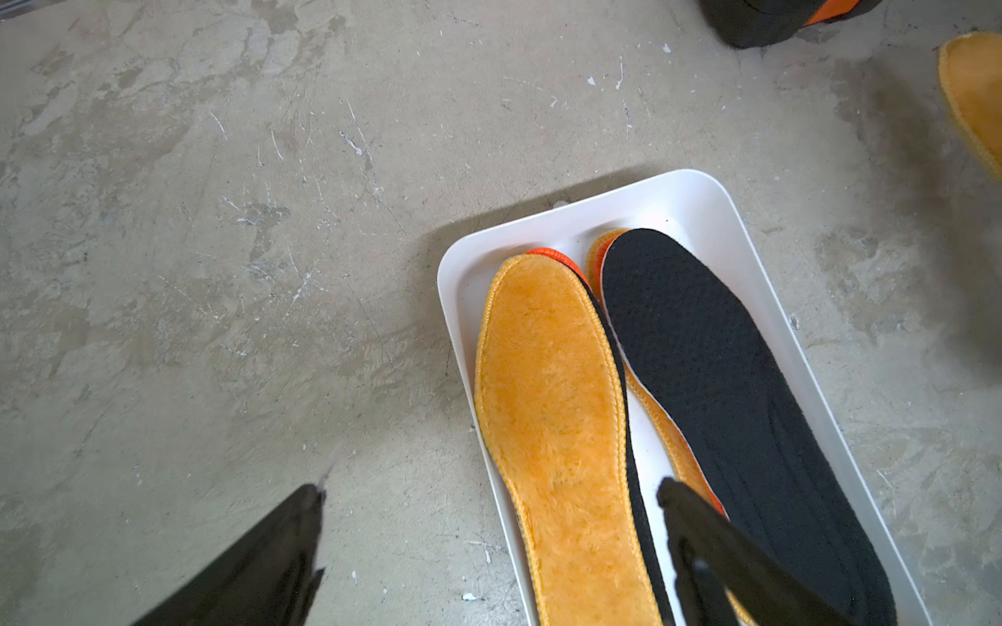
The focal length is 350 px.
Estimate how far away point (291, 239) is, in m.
0.252
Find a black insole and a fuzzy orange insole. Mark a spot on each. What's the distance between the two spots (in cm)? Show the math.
Black insole: pixel (701, 359), depth: about 20.8 cm
Fuzzy orange insole: pixel (551, 409), depth: about 19.2 cm
Offset in the image plane: about 9.4 cm
Depth offset = 20.8 - 19.2 = 1.6 cm
Total distance = sqrt(offset in the image plane^2 + depth offset^2) = sqrt(9.4^2 + 1.6^2) = 9.5 cm
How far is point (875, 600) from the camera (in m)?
0.180
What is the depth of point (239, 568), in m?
0.067
